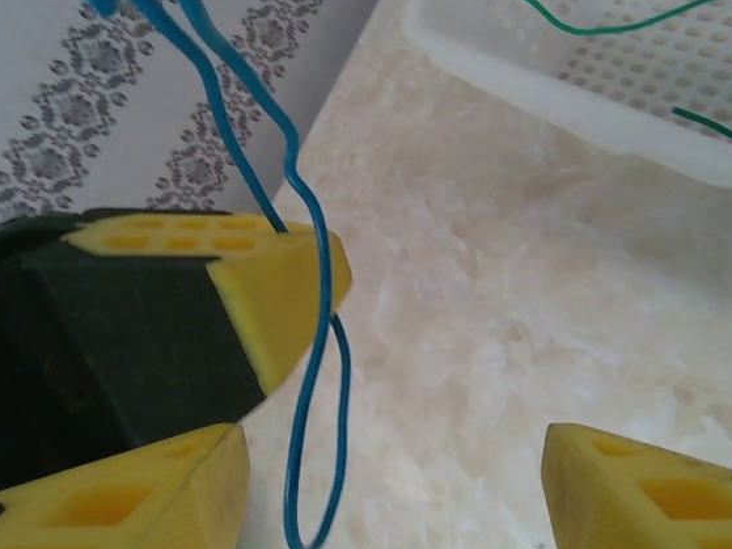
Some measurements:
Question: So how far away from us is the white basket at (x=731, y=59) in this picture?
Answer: 26.6 cm.

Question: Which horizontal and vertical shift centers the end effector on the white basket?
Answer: Right 17.7 cm, up 4.8 cm.

